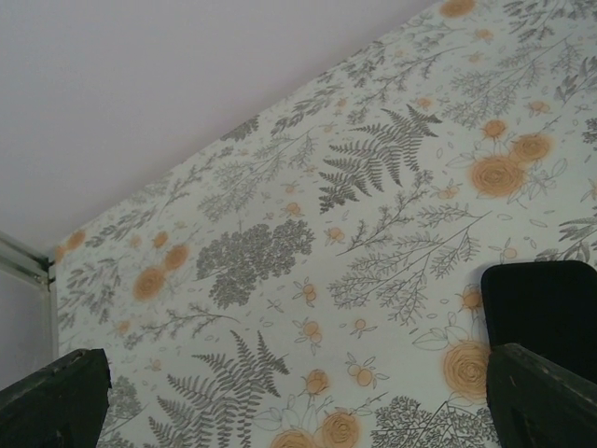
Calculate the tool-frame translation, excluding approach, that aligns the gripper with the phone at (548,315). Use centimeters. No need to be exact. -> 18 cm right, 10 cm down
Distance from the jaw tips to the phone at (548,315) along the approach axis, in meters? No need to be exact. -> 0.15 m
